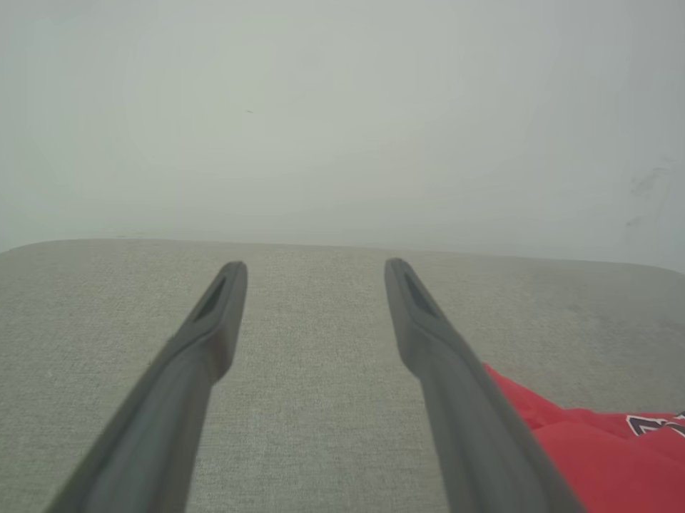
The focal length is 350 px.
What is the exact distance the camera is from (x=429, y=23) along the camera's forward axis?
1.833ft

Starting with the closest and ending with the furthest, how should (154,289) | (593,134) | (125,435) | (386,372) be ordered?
(125,435) → (386,372) → (154,289) → (593,134)

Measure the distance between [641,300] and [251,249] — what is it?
0.53m

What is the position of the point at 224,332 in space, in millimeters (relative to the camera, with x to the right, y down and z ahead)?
(-27, 17, 80)

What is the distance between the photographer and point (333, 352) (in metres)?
0.31

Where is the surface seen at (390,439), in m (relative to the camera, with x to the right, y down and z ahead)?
(0.033, 0.126, 0.243)

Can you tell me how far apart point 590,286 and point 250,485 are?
0.49 metres

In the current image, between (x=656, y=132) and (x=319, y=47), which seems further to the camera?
(x=656, y=132)

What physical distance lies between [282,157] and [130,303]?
1.277 feet

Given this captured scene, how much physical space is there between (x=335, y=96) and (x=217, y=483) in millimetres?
571

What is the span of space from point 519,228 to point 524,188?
0.09 meters

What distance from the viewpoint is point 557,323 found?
1.269ft

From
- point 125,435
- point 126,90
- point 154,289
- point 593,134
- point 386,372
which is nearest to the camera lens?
point 125,435

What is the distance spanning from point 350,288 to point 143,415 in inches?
13.64

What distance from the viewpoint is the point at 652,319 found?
16.54 inches

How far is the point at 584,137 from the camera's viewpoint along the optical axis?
684 millimetres

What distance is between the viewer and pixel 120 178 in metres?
0.62

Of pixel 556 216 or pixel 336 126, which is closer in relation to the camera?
pixel 336 126

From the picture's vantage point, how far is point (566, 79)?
2.054ft

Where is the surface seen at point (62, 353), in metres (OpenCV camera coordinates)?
(-0.223, 0.078, 0.269)

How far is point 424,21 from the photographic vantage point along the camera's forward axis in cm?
55.6

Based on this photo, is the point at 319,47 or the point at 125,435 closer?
the point at 125,435

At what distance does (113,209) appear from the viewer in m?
0.65
